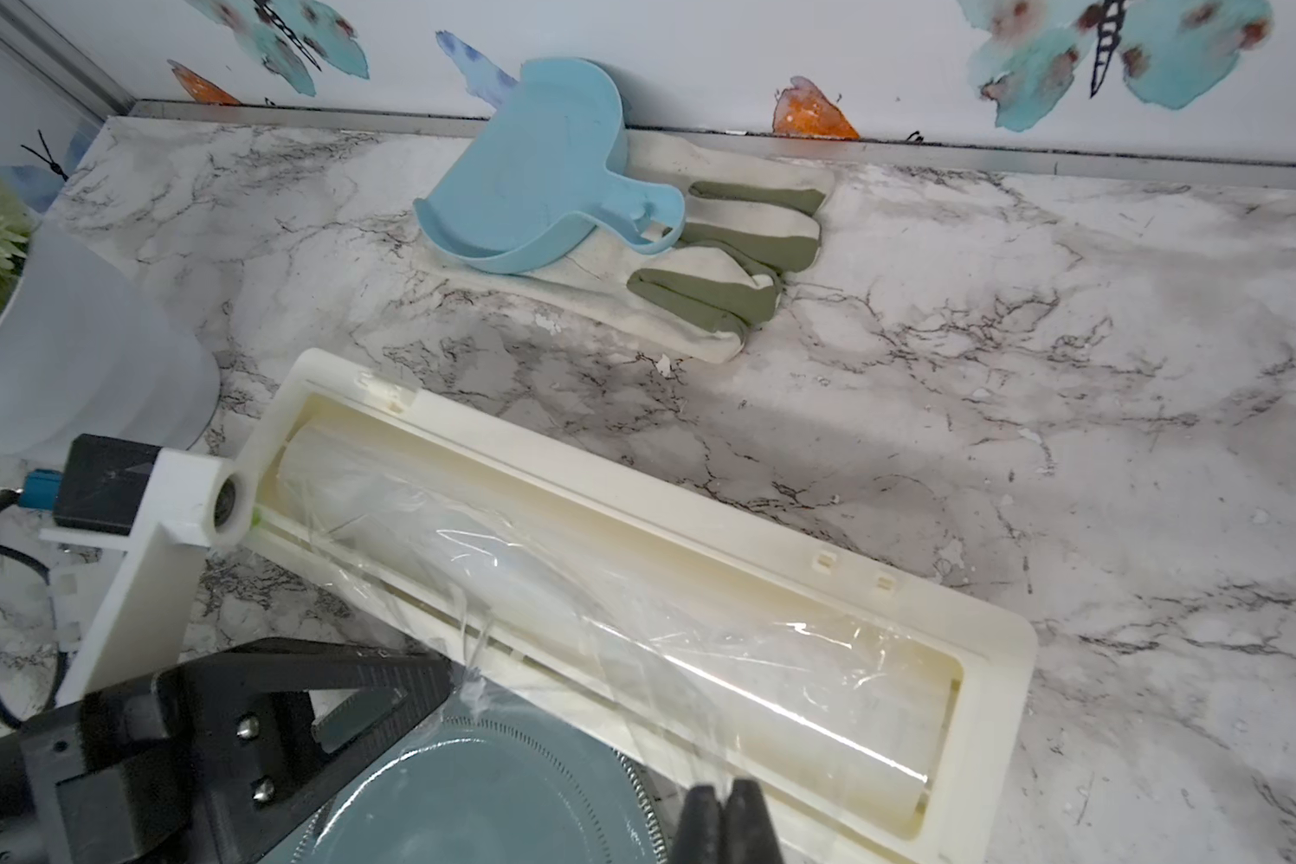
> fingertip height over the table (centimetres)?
18.2 centimeters
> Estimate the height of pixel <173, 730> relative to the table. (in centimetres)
13.7 centimeters
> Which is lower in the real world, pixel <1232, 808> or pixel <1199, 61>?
Pixel <1232, 808>
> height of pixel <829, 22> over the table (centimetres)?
5.0 centimeters
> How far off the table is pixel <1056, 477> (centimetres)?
0.0 centimeters
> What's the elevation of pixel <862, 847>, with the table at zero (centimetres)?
7.8 centimeters
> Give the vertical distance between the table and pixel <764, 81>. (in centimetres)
1.5 centimeters
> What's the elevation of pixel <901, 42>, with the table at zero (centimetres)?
4.0 centimeters
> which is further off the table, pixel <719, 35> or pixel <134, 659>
Pixel <134, 659>
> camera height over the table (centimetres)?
28.6 centimeters
